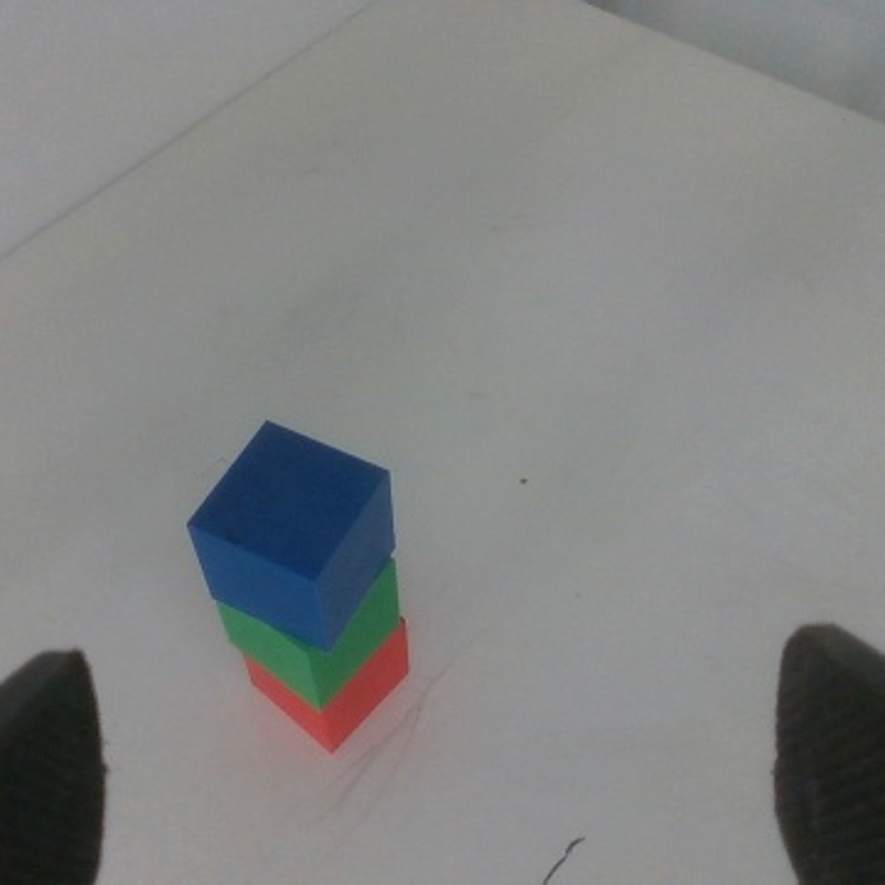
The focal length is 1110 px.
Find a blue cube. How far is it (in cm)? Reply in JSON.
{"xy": [293, 519], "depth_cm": 37.8}
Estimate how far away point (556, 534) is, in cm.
54.9
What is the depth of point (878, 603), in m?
0.513
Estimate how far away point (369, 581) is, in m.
0.411
